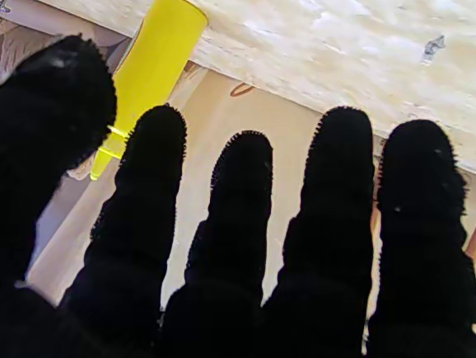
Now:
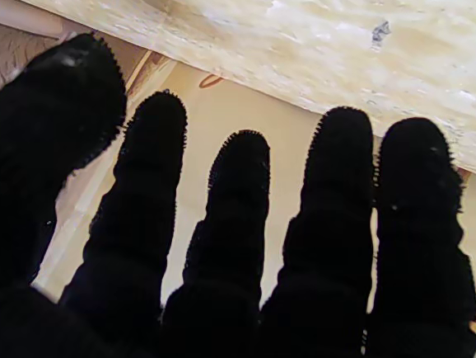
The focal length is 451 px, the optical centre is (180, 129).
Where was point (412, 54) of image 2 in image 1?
[465, 68]
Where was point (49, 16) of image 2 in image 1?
[81, 22]
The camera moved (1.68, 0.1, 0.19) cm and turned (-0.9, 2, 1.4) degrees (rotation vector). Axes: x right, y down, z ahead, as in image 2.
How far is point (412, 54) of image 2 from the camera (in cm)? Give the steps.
In image 1: (465, 68)
Lens distortion: small
Corrected for the turn = (465, 68) rotated by (0.9, -2, -1.4) degrees = (442, 55)
Disparity in x = 442 − 412 = 30 px
Pixels from centre = 442 − 180 = 262 px
Depth = (focal length × move right − pixels from centre × move ahead) / disparity = (451 × 1.68 − 262 × 0.19) / 30 = (757.68 − 49.78) / 30 = 707.9 / 30 = 23.6 cm
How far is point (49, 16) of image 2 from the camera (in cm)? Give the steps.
In image 1: (81, 22)
Lens distortion: small
Corrected for the turn = (81, 22) rotated by (0.9, -2, -1.4) degrees = (61, 16)
Disparity in x = 61 − 49 = 12 px
Pixels from centre = 61 − 180 = -119 px
Depth = (focal length × move right − pixels from centre × move ahead) / disparity = (451 × 1.68 − (-119) × 0.19) / 12 = (757.68 − (-22.61)) / 12 = 780.29 / 12 = 65.0 cm
